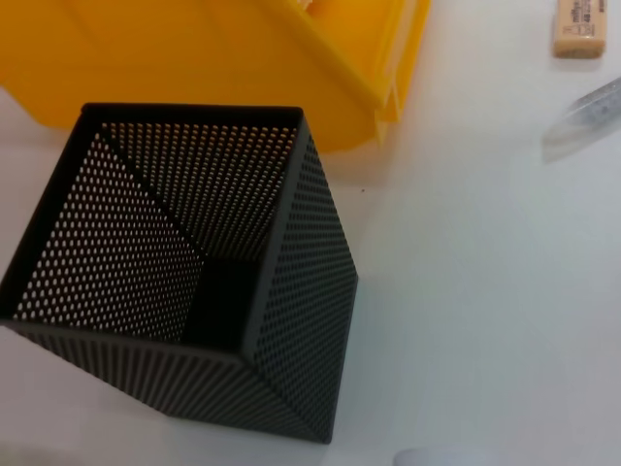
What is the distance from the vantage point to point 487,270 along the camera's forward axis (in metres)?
0.244

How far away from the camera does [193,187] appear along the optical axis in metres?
0.213

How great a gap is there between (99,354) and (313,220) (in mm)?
71

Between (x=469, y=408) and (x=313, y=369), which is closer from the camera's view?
(x=313, y=369)

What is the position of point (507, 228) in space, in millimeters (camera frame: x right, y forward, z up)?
(86, 251, 3)

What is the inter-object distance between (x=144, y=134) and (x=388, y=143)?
0.135 metres

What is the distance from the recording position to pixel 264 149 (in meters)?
0.182

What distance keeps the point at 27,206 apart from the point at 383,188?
19.1 cm

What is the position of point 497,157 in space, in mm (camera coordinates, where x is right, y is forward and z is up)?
(88, 270, 35)

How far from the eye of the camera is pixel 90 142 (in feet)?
0.609

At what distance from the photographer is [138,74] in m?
0.261

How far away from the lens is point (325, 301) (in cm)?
20.2

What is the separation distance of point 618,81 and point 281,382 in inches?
8.16

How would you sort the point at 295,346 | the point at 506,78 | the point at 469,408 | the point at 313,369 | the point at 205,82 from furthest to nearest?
the point at 506,78, the point at 205,82, the point at 469,408, the point at 313,369, the point at 295,346

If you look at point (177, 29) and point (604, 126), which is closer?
point (177, 29)

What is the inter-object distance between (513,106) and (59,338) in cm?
22.4

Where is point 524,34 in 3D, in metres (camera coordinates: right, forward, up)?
(0.112, 0.302, 0.102)

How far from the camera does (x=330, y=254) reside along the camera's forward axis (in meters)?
0.203

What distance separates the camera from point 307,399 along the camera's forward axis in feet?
0.614

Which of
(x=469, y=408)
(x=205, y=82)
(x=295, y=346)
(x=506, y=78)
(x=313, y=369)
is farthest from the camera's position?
(x=506, y=78)

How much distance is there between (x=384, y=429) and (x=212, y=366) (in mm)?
102

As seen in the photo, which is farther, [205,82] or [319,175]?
[205,82]

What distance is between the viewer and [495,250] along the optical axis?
0.812 ft
